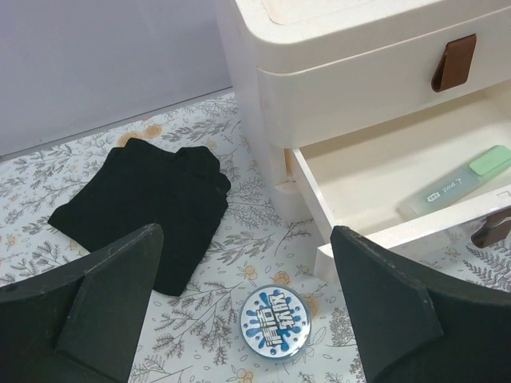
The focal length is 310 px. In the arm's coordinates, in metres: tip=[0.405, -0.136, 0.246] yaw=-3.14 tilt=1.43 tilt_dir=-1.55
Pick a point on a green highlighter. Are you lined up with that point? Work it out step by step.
Green highlighter: at (483, 167)
Where the gripper would land, going straight down: (268, 304)
Error right in the picture ~ 0.199 m
Error up in the picture ~ 0.106 m
Picture right, in the arm's axes = (cos(yaw), sin(yaw)) = (cos(-3.14), sin(-3.14)) = (-1.000, -0.002)
Picture up, in the arm's axes = (-sin(yaw), cos(yaw)) = (0.002, -1.000)
Move = error right * picture right + error up * picture up = 0.199 * (-1.000, -0.002) + 0.106 * (0.002, -1.000) = (-0.199, -0.106) m
Target = tip + move = (0.405, -0.136) + (-0.199, -0.106) = (0.206, -0.242) m
Length of the move = sqrt((-0.199)**2 + (-0.106)**2) = 0.225 m
Lined up (within 0.02 m)? 0.225 >= 0.02, so no
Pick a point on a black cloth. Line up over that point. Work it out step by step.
Black cloth: at (144, 185)
Where the gripper would land, going straight down: (268, 304)
Error right in the picture ~ -0.167 m
Error up in the picture ~ 0.168 m
Picture right, in the arm's axes = (cos(yaw), sin(yaw)) = (cos(-3.14), sin(-3.14)) = (-1.000, -0.002)
Picture up, in the arm's axes = (-sin(yaw), cos(yaw)) = (0.002, -1.000)
Move = error right * picture right + error up * picture up = -0.167 * (-1.000, -0.002) + 0.168 * (0.002, -1.000) = (0.167, -0.168) m
Target = tip + move = (0.405, -0.136) + (0.167, -0.168) = (0.572, -0.304) m
Length of the move = sqrt(0.167**2 + (-0.168)**2) = 0.237 m
Lined up to begin with (within 0.02 m)? 0.237 >= 0.02, so no
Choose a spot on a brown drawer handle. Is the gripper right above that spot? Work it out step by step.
Brown drawer handle: at (453, 68)
Where the gripper would land, going straight down: (268, 304)
Error right in the picture ~ 0.140 m
Error up in the picture ~ 0.127 m
Picture right, in the arm's axes = (cos(yaw), sin(yaw)) = (cos(-3.14), sin(-3.14)) = (-1.000, -0.002)
Picture up, in the arm's axes = (-sin(yaw), cos(yaw)) = (0.002, -1.000)
Move = error right * picture right + error up * picture up = 0.140 * (-1.000, -0.002) + 0.127 * (0.002, -1.000) = (-0.140, -0.127) m
Target = tip + move = (0.405, -0.136) + (-0.140, -0.127) = (0.265, -0.263) m
Length of the move = sqrt((-0.140)**2 + (-0.127)**2) = 0.189 m
Lined up (within 0.02 m)? 0.189 >= 0.02, so no
